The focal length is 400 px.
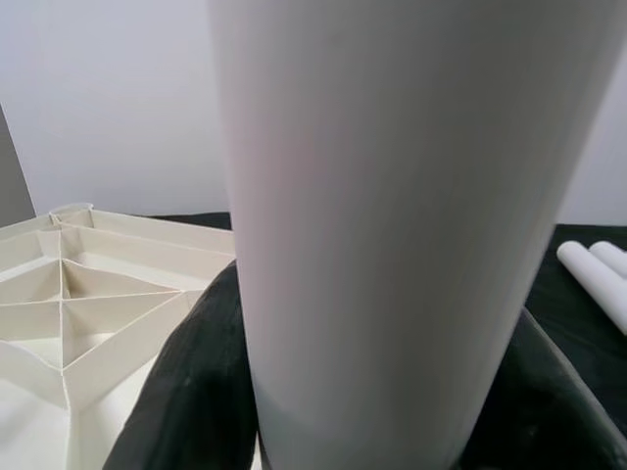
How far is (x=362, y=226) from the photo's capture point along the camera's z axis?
1.90 inches

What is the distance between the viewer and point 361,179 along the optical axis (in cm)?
4.6

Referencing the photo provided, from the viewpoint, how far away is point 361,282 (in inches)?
2.05

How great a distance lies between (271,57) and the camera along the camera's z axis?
0.044m

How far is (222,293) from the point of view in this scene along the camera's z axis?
0.069 meters

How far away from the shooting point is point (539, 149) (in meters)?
0.045

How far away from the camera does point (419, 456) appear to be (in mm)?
60

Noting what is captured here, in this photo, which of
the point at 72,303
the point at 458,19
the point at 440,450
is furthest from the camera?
the point at 72,303

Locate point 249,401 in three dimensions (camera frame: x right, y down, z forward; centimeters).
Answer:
(-1.0, 2.7, 6.2)

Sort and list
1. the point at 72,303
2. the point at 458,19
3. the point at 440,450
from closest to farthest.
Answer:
the point at 458,19, the point at 440,450, the point at 72,303

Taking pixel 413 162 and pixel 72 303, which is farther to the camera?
pixel 72 303

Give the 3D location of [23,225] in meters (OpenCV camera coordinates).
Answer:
(-0.308, -0.003, 0.416)

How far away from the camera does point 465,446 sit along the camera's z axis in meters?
0.063

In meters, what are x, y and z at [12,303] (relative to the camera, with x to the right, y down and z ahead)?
(-0.239, 0.059, 0.312)

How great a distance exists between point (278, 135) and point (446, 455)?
55 mm

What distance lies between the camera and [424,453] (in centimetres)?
6.0

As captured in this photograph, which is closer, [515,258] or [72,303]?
[515,258]

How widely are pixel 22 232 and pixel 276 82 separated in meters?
0.477

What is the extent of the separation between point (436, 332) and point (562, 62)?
0.036 metres

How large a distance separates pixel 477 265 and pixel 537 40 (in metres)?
0.027

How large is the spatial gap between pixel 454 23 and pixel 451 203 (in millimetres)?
19
